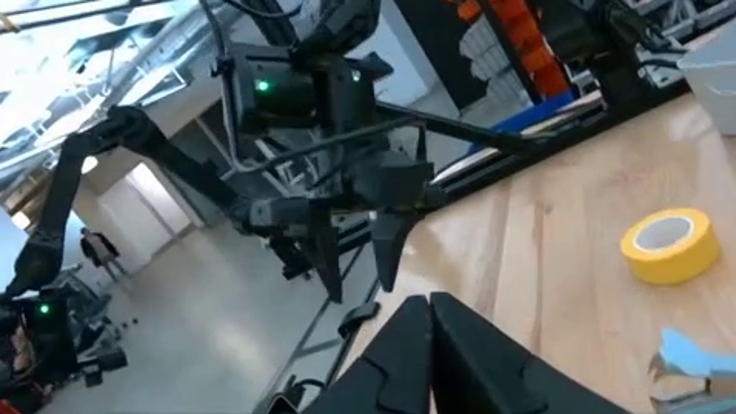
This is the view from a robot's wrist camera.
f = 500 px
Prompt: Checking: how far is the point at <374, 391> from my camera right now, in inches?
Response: 2.5 inches

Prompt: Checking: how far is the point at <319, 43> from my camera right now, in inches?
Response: 16.4 inches

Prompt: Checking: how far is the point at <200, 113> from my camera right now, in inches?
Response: 190.2 inches

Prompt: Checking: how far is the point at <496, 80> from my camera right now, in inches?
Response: 111.0 inches

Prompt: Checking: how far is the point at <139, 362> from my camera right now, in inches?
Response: 159.0 inches

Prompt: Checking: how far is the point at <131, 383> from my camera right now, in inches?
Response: 149.6 inches

